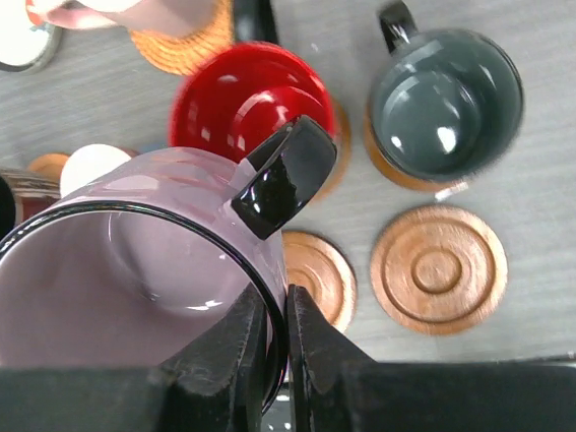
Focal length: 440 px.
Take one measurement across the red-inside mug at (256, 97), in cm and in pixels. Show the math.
Actual span ≈ 9.6 cm
Endpoints: (170, 119), (321, 81)
Apparent span = √((321 - 170)² + (119 - 81)²) = 156 px
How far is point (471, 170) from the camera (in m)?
0.270
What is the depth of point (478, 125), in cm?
32.7
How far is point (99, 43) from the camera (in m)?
0.404
